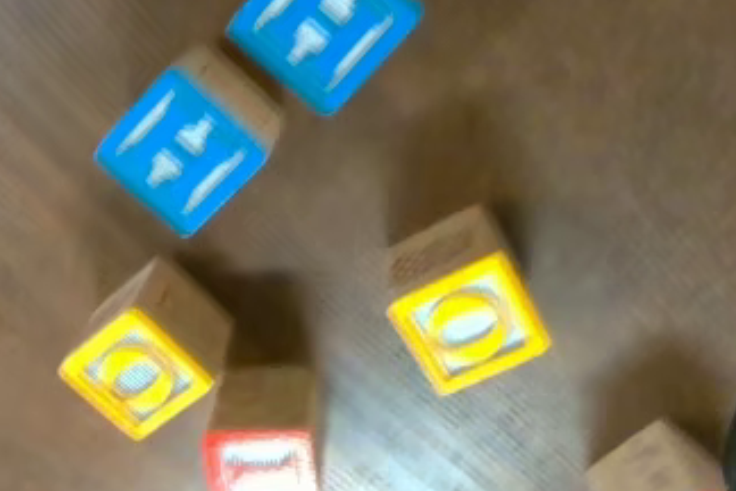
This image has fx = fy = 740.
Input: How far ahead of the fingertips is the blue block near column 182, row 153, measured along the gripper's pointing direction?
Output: Approximately 8.4cm.
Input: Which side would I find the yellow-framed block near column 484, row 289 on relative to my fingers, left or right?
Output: Right.
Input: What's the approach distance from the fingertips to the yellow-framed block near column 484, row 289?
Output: Approximately 7.7cm.
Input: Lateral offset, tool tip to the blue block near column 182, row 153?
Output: 3.0cm left.
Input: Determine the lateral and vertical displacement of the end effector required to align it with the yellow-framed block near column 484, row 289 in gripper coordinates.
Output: 4.1cm right and 2.8cm down.
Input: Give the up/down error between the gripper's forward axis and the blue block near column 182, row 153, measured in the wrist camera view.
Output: 0.4cm up.
